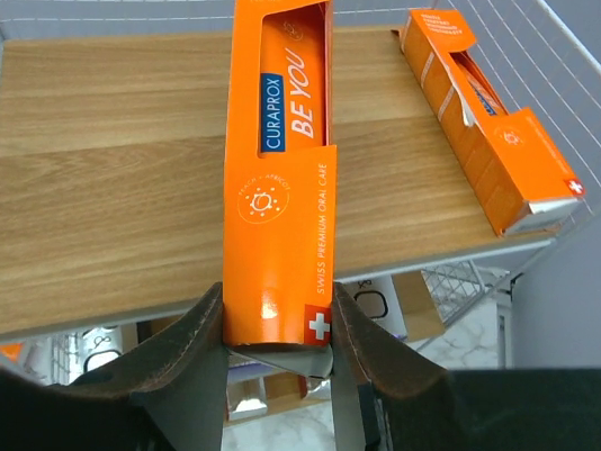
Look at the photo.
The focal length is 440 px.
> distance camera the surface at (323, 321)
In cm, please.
Depth: 12.9 centimetres.
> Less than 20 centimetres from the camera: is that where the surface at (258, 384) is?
No.
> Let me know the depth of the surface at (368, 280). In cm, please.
The depth is 34.6 centimetres.
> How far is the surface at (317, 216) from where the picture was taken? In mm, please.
About 135 millimetres from the camera.
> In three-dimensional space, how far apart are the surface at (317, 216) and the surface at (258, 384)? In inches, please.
About 17.3 inches, straight-line.
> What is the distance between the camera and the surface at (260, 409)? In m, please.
I'd estimate 0.517 metres.
